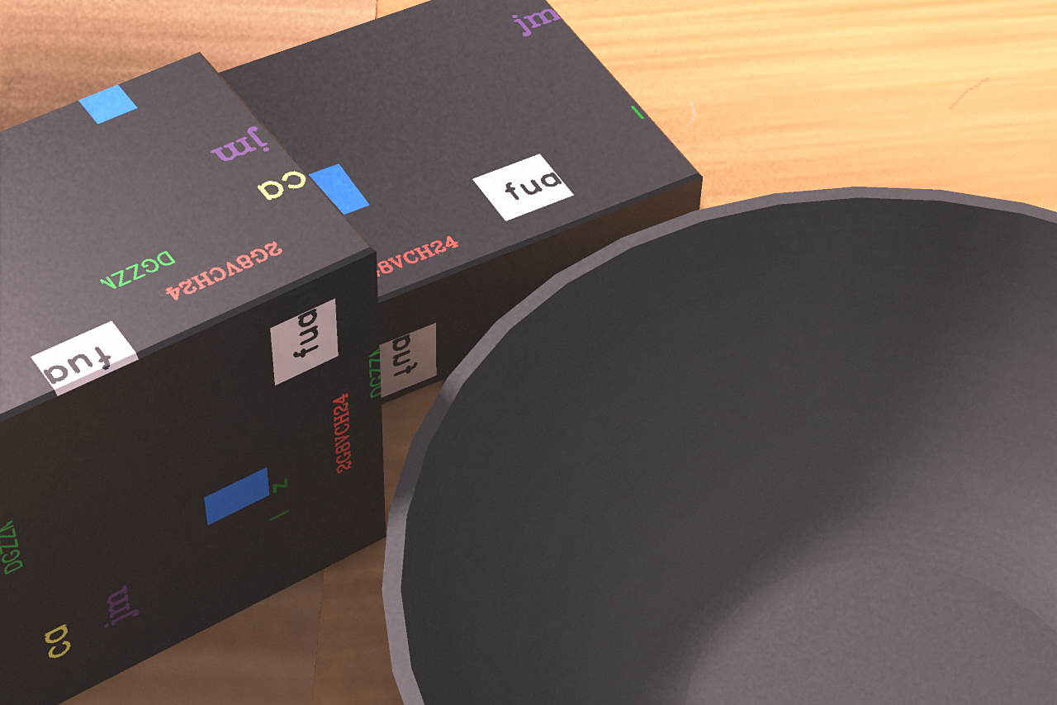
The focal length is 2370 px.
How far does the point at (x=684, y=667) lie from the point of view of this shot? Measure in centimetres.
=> 42.5 centimetres
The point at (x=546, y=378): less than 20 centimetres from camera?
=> no
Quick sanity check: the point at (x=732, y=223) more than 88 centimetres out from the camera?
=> no
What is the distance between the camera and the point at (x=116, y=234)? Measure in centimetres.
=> 39.0 centimetres
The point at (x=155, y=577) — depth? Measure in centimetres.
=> 41.3 centimetres
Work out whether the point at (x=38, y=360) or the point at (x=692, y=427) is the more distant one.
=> the point at (x=692, y=427)
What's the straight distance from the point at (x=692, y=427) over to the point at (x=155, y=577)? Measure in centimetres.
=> 10.4 centimetres
